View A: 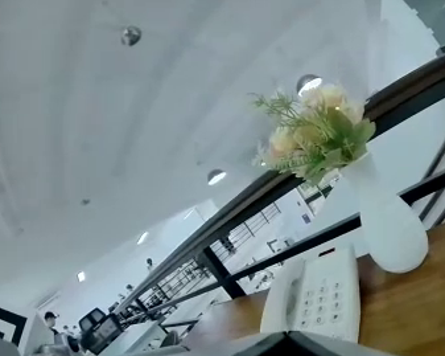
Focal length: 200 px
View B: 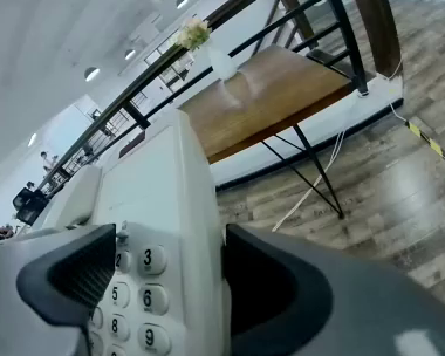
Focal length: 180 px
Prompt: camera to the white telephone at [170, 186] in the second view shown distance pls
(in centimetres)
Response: The camera sees the white telephone at [170, 186] in the second view shown at a depth of 9.3 cm.

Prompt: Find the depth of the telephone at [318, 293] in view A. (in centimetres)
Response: From the lens, the telephone at [318, 293] in view A is about 25.9 cm away.

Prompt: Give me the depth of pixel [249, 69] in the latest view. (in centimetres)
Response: Pixel [249, 69] in the latest view lies at roughly 70.1 cm from the camera.

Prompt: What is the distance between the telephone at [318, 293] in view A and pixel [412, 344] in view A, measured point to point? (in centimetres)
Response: The distance of the telephone at [318, 293] in view A from pixel [412, 344] in view A is about 16.8 cm.

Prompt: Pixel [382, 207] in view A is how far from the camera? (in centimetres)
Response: Pixel [382, 207] in view A sits 23.8 cm from the camera.

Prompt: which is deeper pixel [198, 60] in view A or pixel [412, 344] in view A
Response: Comparing how far pixel [198, 60] in view A and pixel [412, 344] in view A are from the camera, the farther is pixel [198, 60] in view A.

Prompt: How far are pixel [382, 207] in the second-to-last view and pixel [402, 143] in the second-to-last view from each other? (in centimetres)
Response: A straight line from pixel [382, 207] in the second-to-last view to pixel [402, 143] in the second-to-last view would be 182.9 cm long.

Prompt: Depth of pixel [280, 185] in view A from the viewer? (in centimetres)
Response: From where the picture was taken, pixel [280, 185] in view A is about 54.4 cm away.

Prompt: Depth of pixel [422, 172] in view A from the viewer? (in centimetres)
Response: The estimated depth of pixel [422, 172] in view A from the camera is 123.2 cm.

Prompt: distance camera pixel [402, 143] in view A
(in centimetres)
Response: From the lens, pixel [402, 143] in view A is about 139.7 cm away.

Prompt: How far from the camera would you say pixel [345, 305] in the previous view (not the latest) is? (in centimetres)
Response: From where the picture was taken, pixel [345, 305] in the previous view (not the latest) is about 19.9 cm away.

